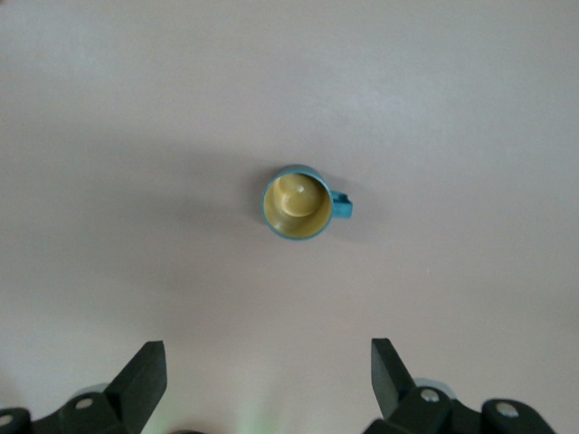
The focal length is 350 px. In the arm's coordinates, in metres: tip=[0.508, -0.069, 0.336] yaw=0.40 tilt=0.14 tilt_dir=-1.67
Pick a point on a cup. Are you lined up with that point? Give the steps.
Cup: pixel (300, 205)
Where the gripper would land: (297, 205)
Gap right in the image ≈ 0.004 m
Gap up in the image ≈ 0.000 m
Image right, in the arm's axes = (cos(yaw), sin(yaw)) = (cos(0.40), sin(0.40)) = (0.921, 0.389)
Image up, in the arm's axes = (-sin(yaw), cos(yaw)) = (-0.389, 0.921)
Move = gap right × image right + gap up × image up = 0.004 × (0.921, 0.389) + 0.000 × (-0.389, 0.921) = (0.004, 0.002) m
New position = tip + move = (0.508, -0.069) + (0.004, 0.002) = (0.512, -0.067) m
Distance to move = √(0.004² + 0.002²) = 0.004 m
Lined up (within 0.02 m)? 0.004 < 0.02, so yes
